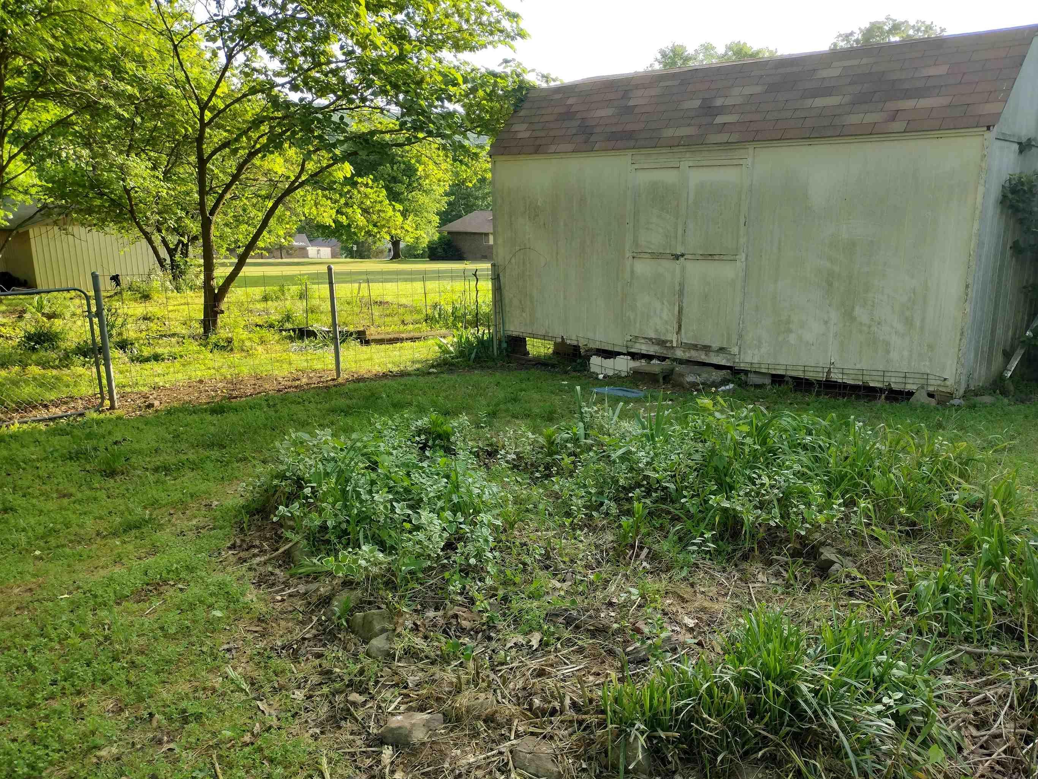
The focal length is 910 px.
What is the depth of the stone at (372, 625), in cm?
354.4
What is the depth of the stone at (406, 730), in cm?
279.4
